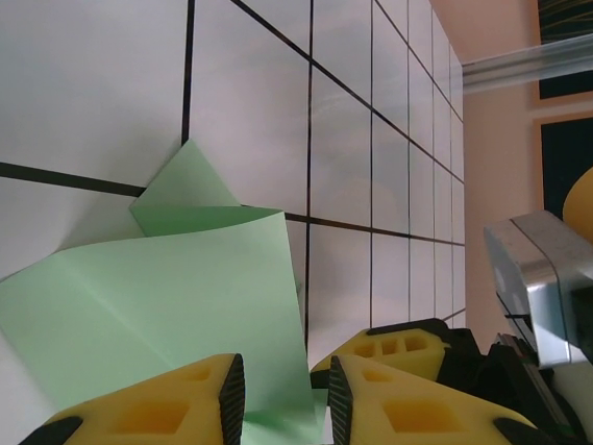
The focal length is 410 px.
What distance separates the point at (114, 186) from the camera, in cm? Around 13.9 centimeters.
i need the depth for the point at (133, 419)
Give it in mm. About 68 millimeters.
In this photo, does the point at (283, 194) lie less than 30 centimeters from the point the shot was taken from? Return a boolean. true
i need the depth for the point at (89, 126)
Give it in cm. Roughly 13.1 centimeters from the viewpoint.
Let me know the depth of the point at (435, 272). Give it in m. 0.504 meters from the camera.
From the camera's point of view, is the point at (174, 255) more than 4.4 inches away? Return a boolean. true
